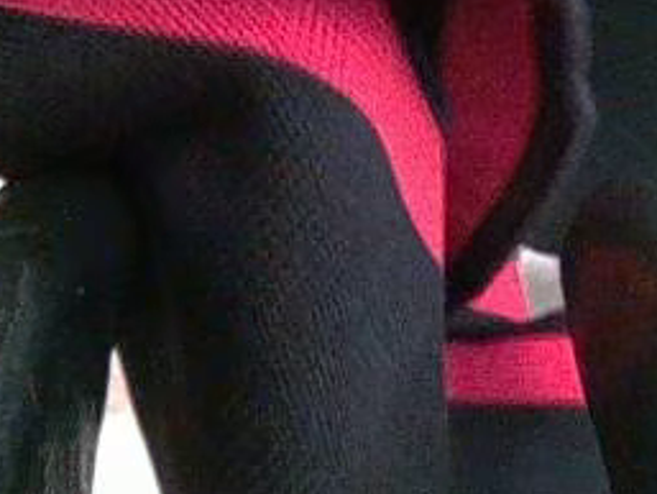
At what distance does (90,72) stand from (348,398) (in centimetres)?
3.4

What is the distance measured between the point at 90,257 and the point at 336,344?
0.069ft

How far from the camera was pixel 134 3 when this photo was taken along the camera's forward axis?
0.08 metres

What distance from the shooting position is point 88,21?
82 mm

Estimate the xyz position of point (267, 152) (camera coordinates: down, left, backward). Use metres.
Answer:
(-0.008, 0.005, -0.084)

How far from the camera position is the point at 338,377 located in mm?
84

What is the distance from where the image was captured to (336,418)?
8.4cm

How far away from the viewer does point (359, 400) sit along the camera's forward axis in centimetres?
8.5

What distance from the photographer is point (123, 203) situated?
0.294 feet

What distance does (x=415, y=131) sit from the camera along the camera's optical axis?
9.9 cm

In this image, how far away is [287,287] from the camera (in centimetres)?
8.4

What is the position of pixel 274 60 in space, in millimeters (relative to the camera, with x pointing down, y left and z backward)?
(-16, 5, -85)

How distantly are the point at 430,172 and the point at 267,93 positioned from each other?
0.02 meters

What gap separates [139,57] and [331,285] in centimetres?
2.4

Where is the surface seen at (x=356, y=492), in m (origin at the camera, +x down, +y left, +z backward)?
(0.020, -0.002, -0.084)

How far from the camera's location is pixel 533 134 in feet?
0.37
